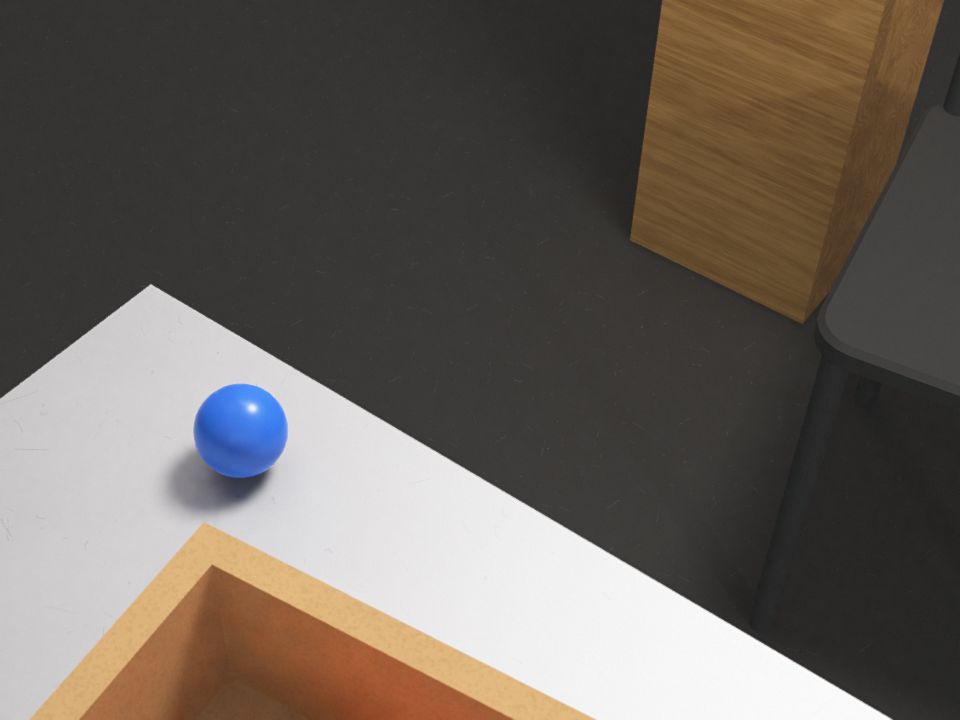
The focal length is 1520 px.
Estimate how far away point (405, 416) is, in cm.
189.3
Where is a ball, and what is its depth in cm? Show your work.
Pixel: (240, 430)
Edges: (193, 431), (287, 431)
Apparent size = 287 - 193 = 94 px
Real size ≈ 3.9 cm
Distance from the camera = focal length × real size / apparent size = 1520 × 3.9 / 94 = 63.1 cm
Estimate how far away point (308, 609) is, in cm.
51.7
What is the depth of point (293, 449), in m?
0.66
